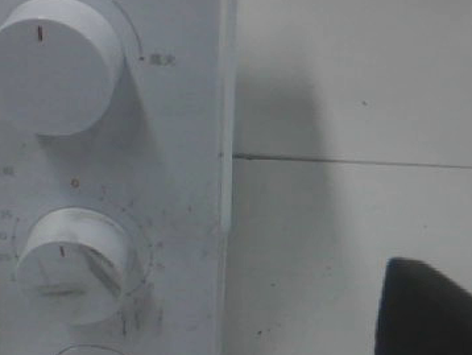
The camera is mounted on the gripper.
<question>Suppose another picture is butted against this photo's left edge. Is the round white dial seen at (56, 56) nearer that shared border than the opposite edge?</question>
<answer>yes</answer>
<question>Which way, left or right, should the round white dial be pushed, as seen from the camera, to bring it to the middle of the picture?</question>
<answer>right</answer>
